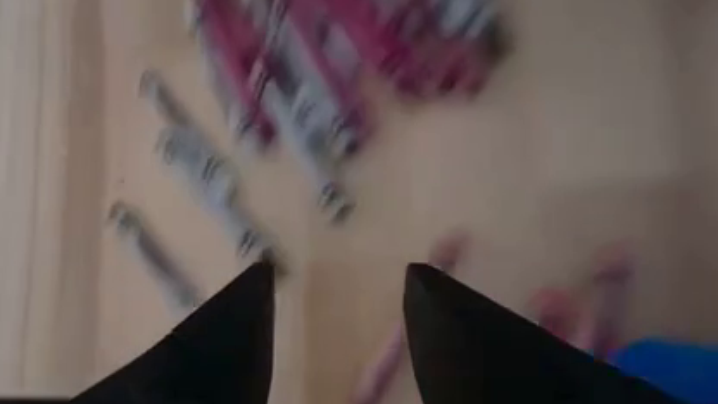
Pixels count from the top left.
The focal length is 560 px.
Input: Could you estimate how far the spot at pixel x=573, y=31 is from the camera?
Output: 21 centimetres
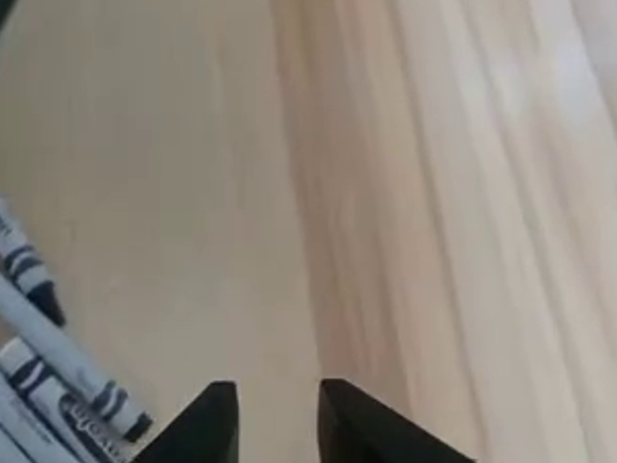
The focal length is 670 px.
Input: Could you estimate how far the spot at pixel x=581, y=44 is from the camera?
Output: 30 centimetres
